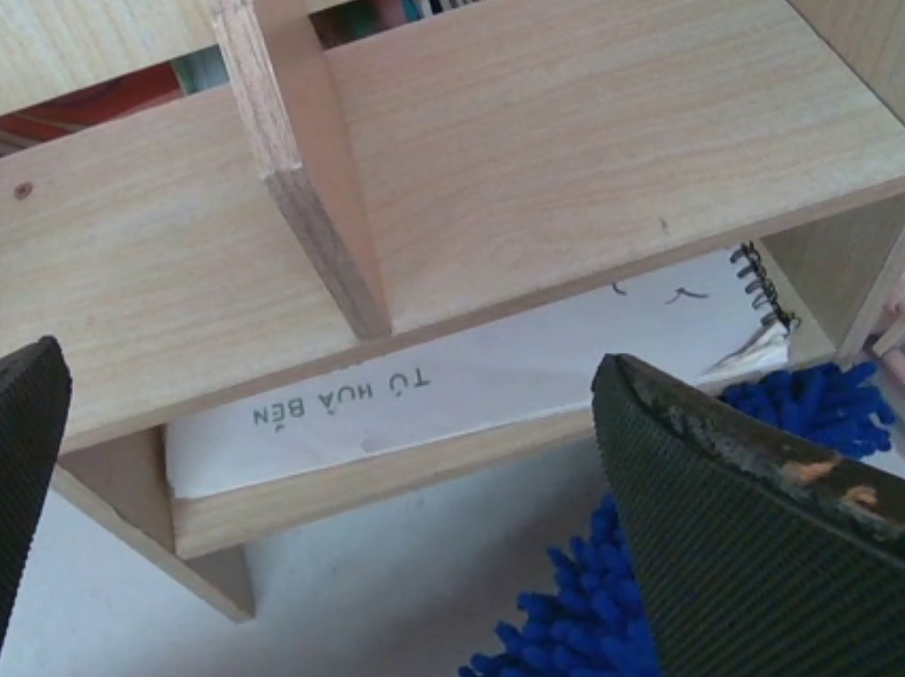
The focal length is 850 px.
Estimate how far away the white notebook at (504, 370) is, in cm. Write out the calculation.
True span: about 28.3 cm
Endpoints: (167, 455), (776, 302)
Span in pixels = sqrt((776 - 167)^2 + (455 - 302)^2) = 628 px
Distance from the camera = focal length * true span / span in pixels = 850 * 28.3 / 628 = 38.3 cm
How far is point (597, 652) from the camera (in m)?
0.315
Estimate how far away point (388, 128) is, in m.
0.330
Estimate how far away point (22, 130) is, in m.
0.414
